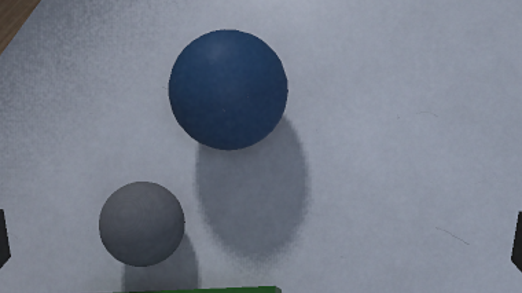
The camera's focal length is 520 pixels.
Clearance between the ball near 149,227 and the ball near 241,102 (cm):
2.7
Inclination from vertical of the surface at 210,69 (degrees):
83
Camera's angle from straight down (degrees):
23
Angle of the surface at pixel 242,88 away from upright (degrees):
54
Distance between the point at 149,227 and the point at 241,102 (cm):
6.7
